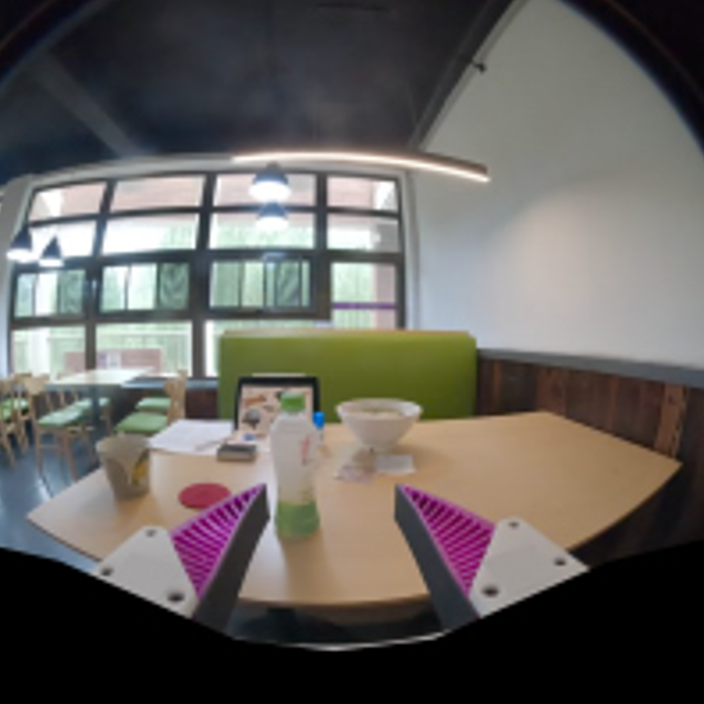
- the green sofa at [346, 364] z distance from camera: 4.8 ft
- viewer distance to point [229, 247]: 10.1 ft
